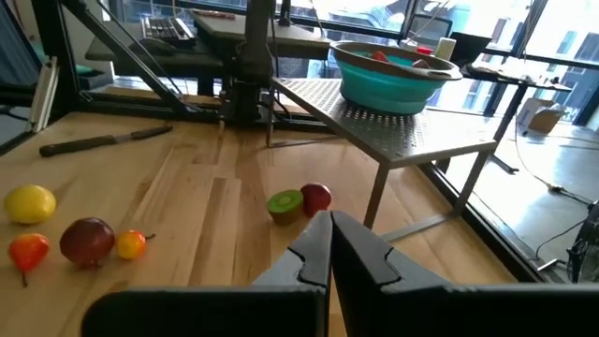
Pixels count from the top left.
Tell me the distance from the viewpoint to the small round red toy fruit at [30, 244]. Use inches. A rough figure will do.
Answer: I'd estimate 12 in.
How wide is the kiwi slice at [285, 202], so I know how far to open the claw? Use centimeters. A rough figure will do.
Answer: I'd say 5 cm.
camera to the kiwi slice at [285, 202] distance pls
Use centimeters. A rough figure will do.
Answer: Its depth is about 41 cm.
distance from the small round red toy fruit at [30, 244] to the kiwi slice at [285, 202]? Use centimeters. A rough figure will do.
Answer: I get 27 cm.
